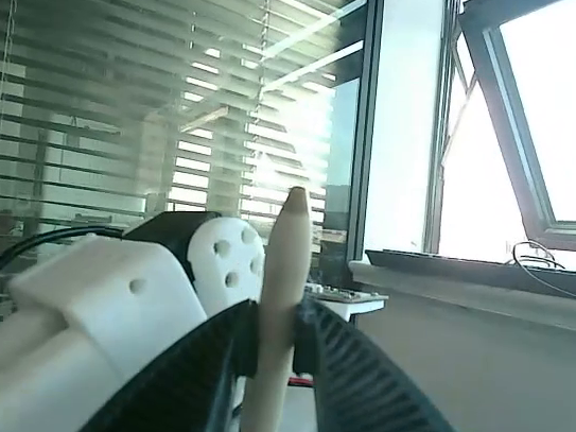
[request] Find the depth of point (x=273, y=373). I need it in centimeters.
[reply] 13.0
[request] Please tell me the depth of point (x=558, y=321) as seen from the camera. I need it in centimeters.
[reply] 45.9
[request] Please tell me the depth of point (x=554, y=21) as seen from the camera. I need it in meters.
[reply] 0.841
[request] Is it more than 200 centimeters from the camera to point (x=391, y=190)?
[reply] No
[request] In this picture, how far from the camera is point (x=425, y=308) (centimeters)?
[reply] 65.5
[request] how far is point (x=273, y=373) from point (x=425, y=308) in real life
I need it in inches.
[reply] 22.3
